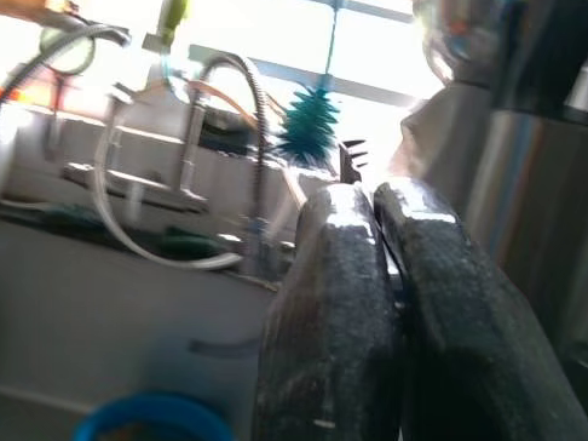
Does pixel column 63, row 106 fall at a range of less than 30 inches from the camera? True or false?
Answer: True.
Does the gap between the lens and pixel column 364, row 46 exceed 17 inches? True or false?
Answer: True.
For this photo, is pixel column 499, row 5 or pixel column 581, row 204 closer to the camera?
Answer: Pixel column 581, row 204 is closer.
